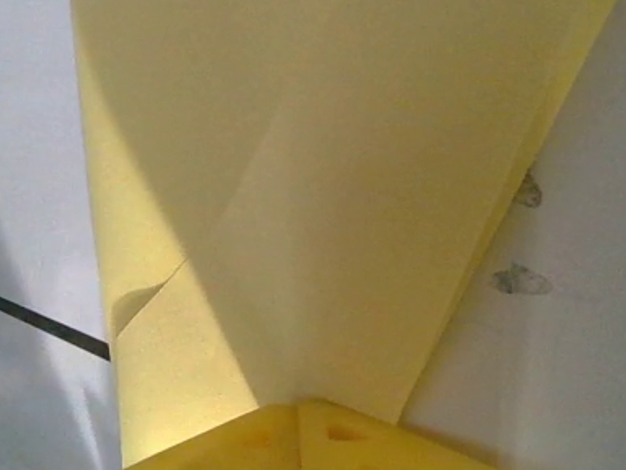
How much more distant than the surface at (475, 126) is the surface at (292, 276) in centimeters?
Approximately 2.1 cm.
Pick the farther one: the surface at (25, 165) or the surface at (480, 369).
The surface at (25, 165).
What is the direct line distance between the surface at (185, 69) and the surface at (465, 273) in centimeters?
Approximately 4.8 cm.
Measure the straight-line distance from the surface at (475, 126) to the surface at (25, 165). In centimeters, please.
Approximately 9.5 cm.
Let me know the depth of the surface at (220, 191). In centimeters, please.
Approximately 9.1 cm.
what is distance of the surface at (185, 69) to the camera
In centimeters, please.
Approximately 8.9 cm.
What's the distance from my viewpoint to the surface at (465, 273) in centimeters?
Approximately 7.1 cm.
